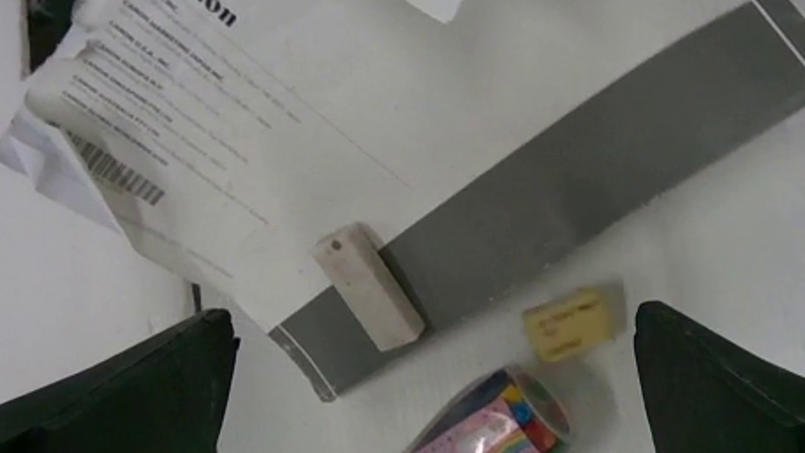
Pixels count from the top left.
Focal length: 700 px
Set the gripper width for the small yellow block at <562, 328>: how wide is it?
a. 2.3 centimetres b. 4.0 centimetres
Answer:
a
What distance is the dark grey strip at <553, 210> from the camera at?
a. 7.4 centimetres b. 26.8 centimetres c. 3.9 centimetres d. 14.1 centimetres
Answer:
b
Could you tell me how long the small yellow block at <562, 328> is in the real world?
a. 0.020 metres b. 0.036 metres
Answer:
b
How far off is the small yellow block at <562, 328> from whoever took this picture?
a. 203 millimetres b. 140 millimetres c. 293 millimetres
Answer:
c
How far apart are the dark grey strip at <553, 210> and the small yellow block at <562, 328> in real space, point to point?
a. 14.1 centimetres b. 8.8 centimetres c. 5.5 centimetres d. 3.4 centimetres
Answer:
c
